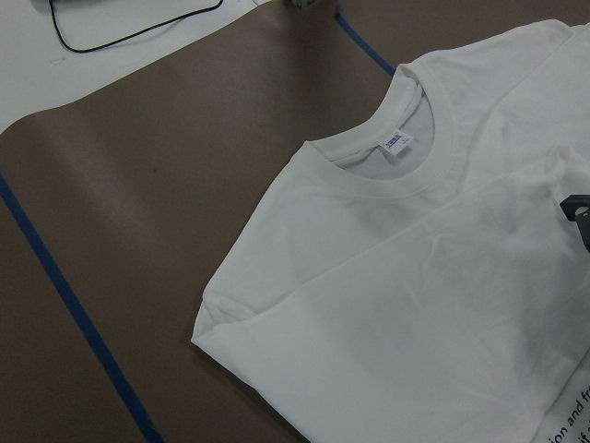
If you measured straight from point 418,411 to point 290,179 with a ruler, what would you get?
Options: 32.4 centimetres | 23.0 centimetres
23.0 centimetres
depth of point 394,210
Options: 58.3 centimetres | 41.1 centimetres
41.1 centimetres
Point 172,37 or point 531,315: which one is nearer the camera?
Options: point 172,37 | point 531,315
point 531,315
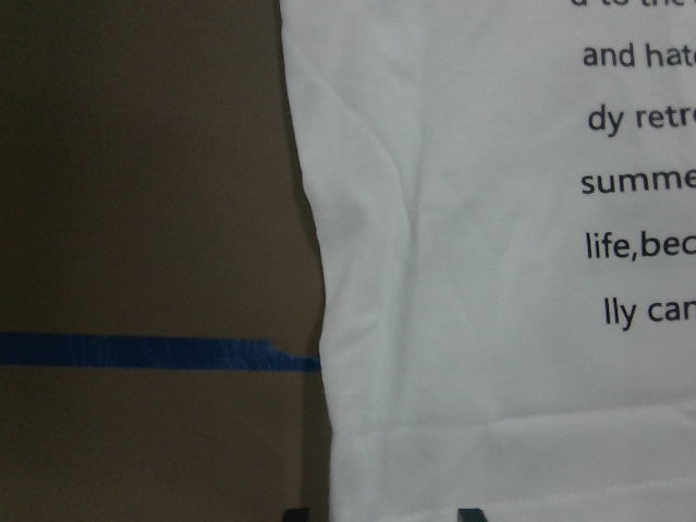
If you measured straight from point 227,404 to point 12,422 with a ruler, what would you get?
Options: 6.4 centimetres | 59.1 centimetres | 13.4 centimetres | 28.1 centimetres
6.4 centimetres
depth of point 571,108
Options: 8.3 centimetres | 17.2 centimetres | 4.0 centimetres | 1.9 centimetres
17.2 centimetres
